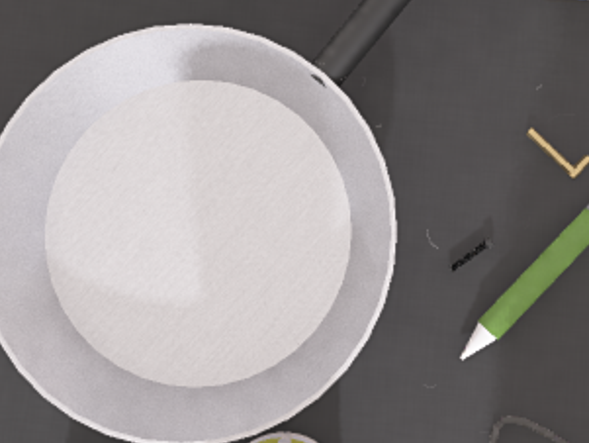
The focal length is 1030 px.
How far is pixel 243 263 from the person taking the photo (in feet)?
2.104

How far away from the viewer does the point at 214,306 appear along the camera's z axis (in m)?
0.643

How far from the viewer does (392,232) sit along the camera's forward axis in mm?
593

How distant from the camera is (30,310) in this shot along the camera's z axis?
2.072 feet

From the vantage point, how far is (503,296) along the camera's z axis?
621 mm

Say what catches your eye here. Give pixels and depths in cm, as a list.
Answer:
- marker [543,273]: 61.4 cm

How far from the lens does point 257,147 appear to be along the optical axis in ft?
2.102

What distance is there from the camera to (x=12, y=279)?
62.8 centimetres
